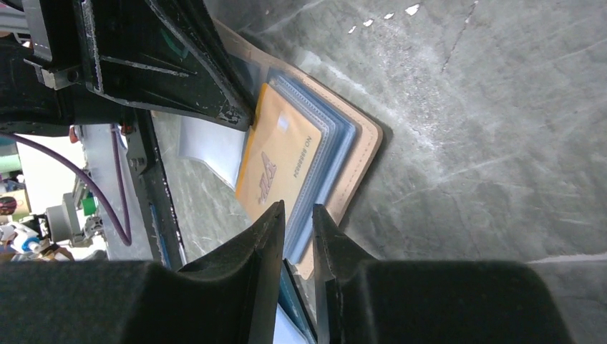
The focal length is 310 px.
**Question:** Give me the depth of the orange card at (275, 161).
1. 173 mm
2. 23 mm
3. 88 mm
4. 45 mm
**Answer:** 1. 173 mm

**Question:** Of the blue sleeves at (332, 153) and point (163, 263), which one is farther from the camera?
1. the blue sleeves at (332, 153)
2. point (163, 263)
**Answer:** 2. point (163, 263)

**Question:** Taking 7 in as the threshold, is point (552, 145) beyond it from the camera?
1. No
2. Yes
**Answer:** 1. No

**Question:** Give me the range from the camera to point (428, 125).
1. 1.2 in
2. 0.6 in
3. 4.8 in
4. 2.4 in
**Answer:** 3. 4.8 in

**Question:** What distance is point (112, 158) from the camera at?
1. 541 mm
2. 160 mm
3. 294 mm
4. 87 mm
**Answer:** 1. 541 mm

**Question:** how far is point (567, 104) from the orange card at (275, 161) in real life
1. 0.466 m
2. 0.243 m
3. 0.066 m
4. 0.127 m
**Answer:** 4. 0.127 m

